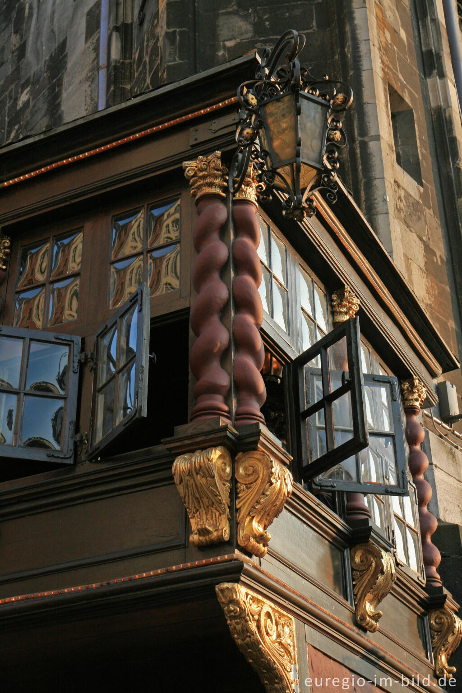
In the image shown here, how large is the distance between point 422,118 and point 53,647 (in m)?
14.7

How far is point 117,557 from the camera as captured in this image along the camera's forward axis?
305 inches

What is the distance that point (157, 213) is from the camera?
945 cm

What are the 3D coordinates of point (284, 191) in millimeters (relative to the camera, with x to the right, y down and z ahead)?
(385, -1128, 7324)

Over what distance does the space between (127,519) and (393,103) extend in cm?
1356

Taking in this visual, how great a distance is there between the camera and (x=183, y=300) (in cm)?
877

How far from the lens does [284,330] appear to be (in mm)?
9602

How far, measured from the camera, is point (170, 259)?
909 cm

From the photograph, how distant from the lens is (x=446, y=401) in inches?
658

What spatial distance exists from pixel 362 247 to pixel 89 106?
883 cm

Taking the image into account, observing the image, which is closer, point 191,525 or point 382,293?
point 191,525

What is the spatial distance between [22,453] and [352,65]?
11500 mm

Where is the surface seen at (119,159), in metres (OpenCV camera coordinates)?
(-1.07, -1.80, 9.67)

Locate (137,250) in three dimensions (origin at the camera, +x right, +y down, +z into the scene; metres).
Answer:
(-0.87, -0.89, 9.35)

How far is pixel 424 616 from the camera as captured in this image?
436 inches

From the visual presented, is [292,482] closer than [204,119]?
Yes

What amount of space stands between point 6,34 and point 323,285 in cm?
1453

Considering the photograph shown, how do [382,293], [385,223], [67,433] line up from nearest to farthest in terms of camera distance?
[67,433], [382,293], [385,223]

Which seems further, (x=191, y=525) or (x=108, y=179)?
(x=108, y=179)

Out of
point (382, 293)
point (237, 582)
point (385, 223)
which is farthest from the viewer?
point (385, 223)

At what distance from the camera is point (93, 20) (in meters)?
19.5

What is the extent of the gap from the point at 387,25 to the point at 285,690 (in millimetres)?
14946

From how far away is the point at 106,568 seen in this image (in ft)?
25.5
